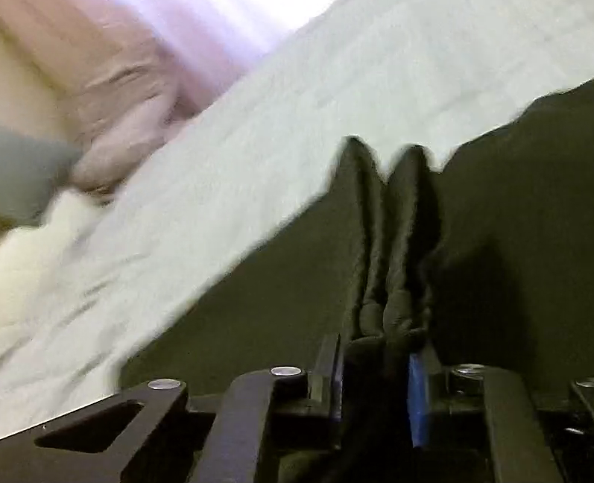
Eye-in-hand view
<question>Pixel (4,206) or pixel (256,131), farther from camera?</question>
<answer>Pixel (4,206)</answer>
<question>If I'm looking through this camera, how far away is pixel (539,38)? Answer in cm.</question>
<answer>46 cm</answer>
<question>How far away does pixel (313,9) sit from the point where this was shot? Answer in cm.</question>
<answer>187 cm</answer>
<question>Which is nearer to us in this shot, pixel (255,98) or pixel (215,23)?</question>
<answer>Pixel (255,98)</answer>
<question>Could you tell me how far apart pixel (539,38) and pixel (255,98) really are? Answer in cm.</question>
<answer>81 cm</answer>
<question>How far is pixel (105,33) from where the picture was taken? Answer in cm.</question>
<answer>198 cm</answer>
